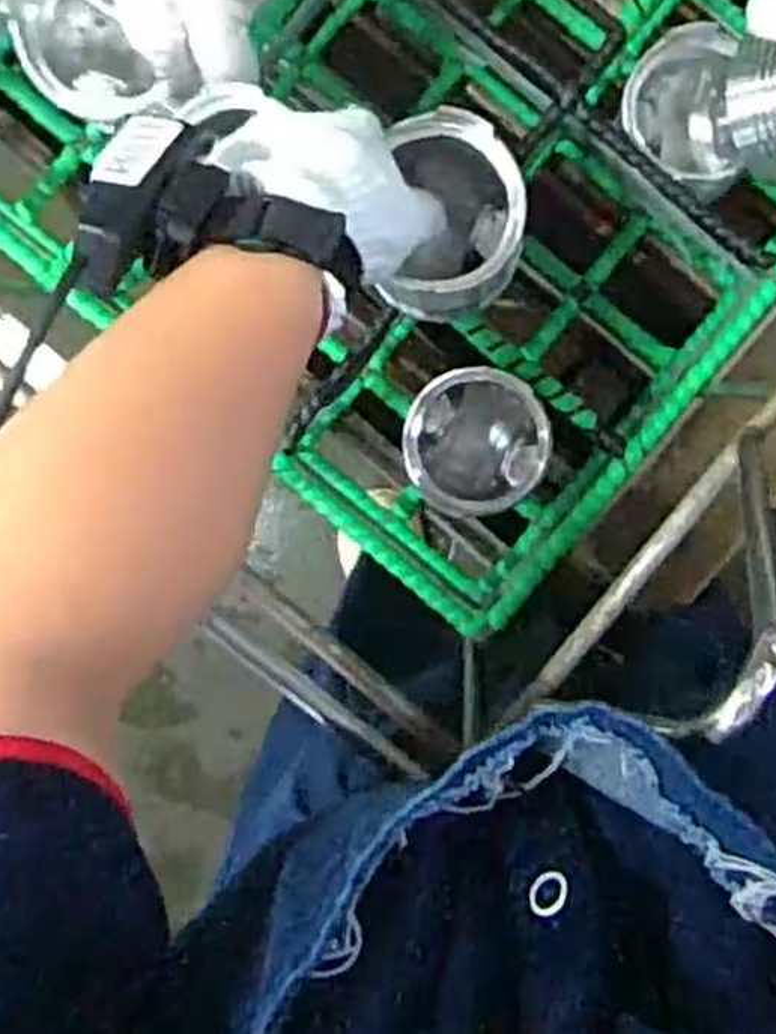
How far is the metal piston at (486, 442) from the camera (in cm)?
61.8
